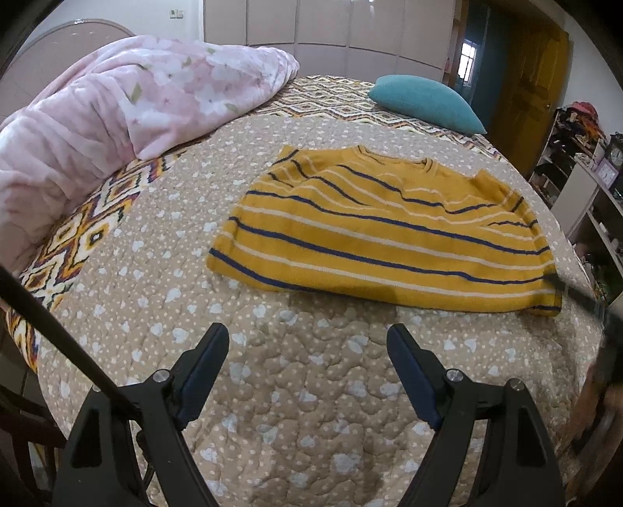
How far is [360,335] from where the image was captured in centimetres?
18.3

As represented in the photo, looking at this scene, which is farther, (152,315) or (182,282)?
(182,282)

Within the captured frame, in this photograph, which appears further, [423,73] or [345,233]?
[423,73]

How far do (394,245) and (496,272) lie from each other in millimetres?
126

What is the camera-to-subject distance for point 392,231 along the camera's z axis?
0.207 metres

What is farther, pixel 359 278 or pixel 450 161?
pixel 450 161

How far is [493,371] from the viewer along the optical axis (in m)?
0.153

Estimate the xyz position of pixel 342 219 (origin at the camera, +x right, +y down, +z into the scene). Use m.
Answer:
(0.030, -0.037, 0.212)

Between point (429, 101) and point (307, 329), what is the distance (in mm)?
785

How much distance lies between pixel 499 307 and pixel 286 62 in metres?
1.086

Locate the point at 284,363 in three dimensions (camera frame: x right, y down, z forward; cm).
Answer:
(-1.8, 7.6, 16.5)

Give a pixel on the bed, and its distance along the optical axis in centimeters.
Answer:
[163,249], 23.0 centimeters

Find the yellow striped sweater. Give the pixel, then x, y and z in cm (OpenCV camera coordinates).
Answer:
[373, 233], at (5.8, -2.4, 20.7)

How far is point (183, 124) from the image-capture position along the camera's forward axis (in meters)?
0.373

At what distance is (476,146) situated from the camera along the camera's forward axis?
0.559 metres

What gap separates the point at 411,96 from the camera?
0.580 meters

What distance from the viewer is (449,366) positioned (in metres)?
0.161

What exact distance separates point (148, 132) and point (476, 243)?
1.818 ft

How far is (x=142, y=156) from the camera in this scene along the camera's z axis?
38.4cm
